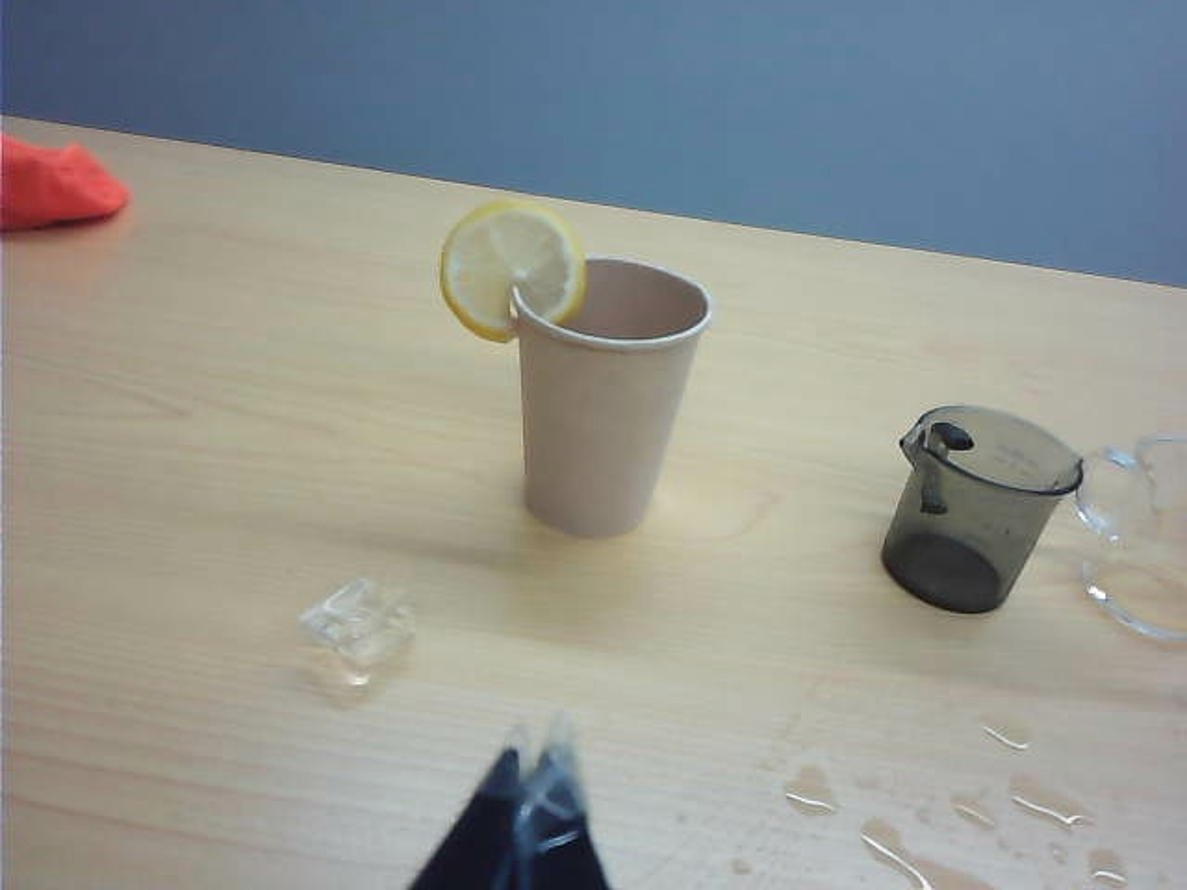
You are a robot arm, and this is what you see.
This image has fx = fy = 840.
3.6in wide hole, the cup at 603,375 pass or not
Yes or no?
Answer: yes
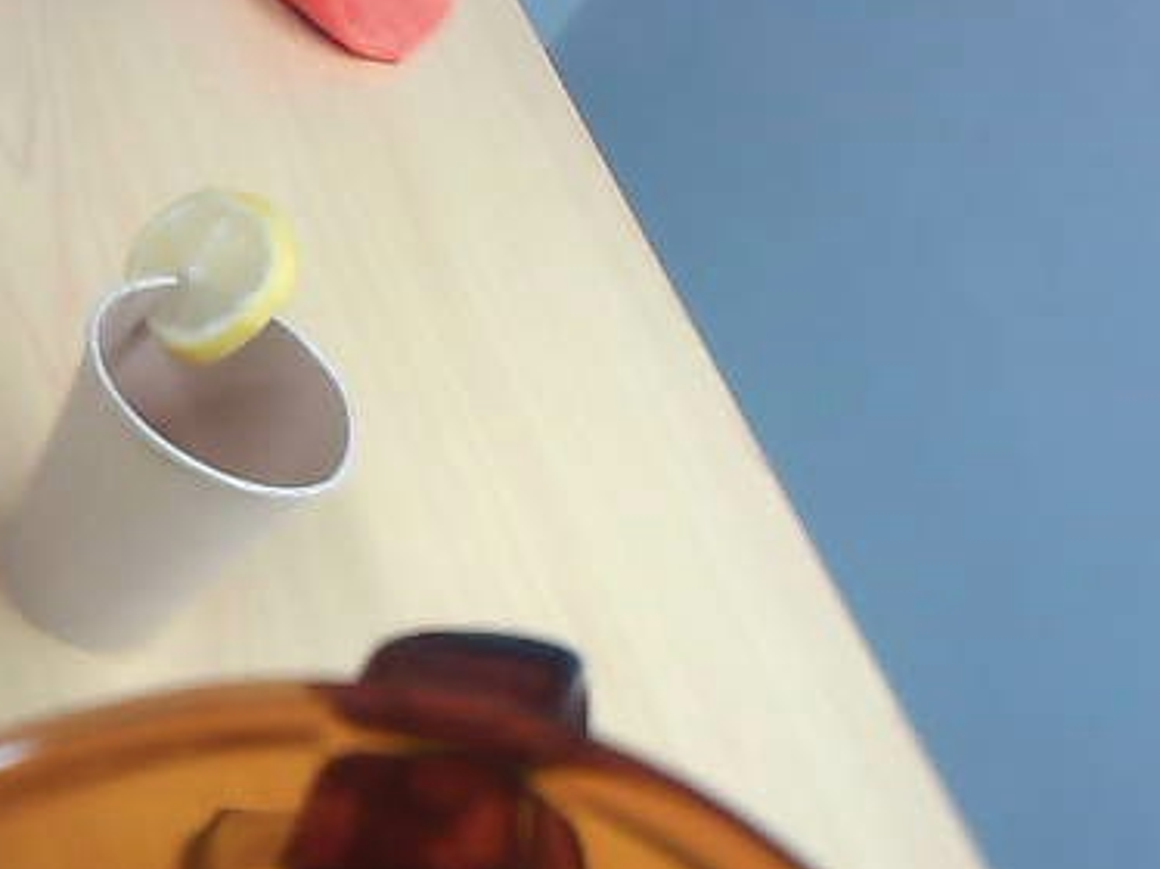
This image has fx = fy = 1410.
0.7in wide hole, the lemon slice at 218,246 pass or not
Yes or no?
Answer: no
